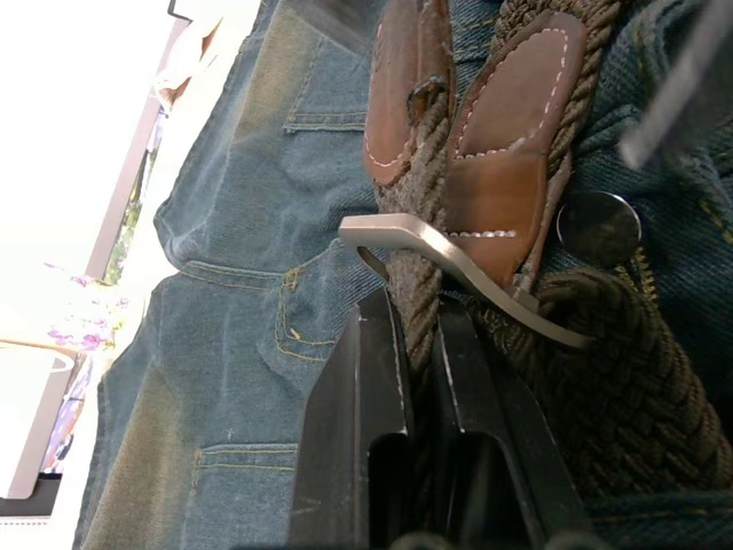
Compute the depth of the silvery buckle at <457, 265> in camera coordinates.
7.3 cm
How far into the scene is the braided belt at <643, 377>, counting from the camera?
7.4 cm
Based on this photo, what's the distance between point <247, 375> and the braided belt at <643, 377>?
16.7 cm
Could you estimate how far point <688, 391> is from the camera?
7.1 cm
